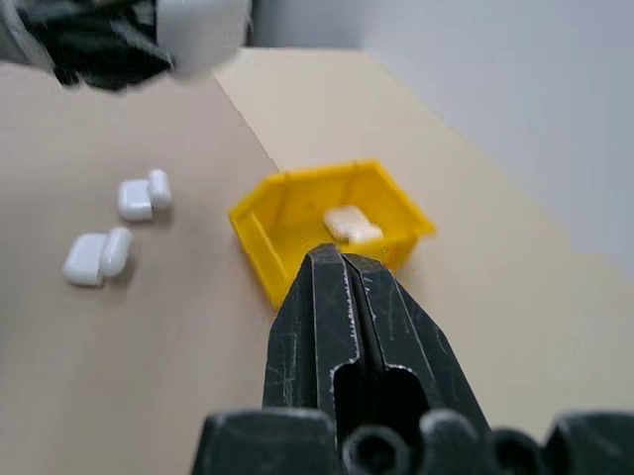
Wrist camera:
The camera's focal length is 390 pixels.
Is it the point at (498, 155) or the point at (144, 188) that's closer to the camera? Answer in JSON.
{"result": "point at (144, 188)"}
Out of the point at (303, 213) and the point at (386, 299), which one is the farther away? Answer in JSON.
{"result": "point at (303, 213)"}
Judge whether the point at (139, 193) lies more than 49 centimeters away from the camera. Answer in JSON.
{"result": false}
